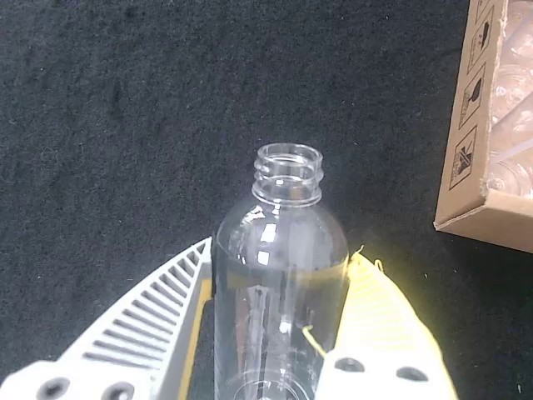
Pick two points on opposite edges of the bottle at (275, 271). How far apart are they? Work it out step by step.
True size ≈ 4.0 cm
Endpoints: (214, 271), (346, 271)
Apparent size = 346 − 214 = 132 px
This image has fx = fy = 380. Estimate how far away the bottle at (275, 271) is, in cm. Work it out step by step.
Distance from the camera = focal length × true size / apparent size = 380 × 4.0 / 132 = 11.5 cm
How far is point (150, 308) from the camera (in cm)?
9.6
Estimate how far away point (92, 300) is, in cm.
19.0
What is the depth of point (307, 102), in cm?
21.7
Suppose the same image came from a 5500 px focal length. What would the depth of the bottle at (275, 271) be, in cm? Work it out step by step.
Distance from the camera = focal length × true size / apparent size = 5500 × 4.0 / 132 = 166.7 cm
